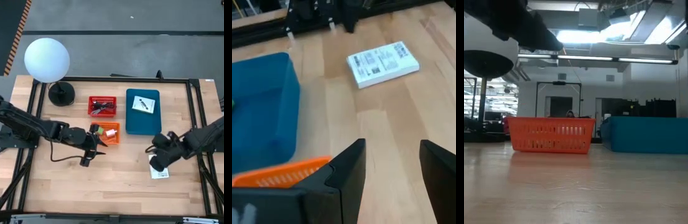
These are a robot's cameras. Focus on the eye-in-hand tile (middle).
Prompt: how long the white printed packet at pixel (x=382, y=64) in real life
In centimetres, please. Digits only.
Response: 11.6

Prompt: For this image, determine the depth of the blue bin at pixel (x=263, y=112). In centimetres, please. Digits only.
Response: 35.6

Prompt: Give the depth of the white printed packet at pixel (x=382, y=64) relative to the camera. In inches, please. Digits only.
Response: 14.6

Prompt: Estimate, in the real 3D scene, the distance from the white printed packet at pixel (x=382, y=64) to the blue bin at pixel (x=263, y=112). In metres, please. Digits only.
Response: 0.230

